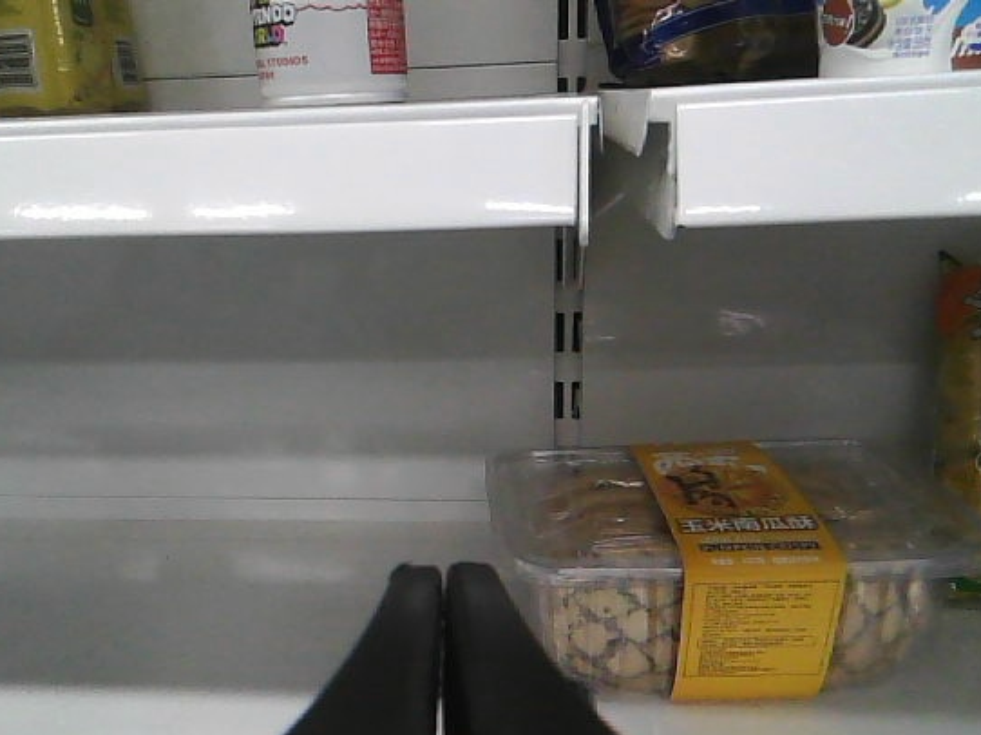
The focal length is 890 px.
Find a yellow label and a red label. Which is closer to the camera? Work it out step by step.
Yellow label: at (764, 569), depth ≈ 41.2 cm
Red label: at (391, 37), depth ≈ 30.5 cm
Comparison: 30.5 < 41.2
Answer: red label
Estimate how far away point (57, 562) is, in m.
0.646
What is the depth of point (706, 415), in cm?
61.6
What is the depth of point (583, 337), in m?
0.610
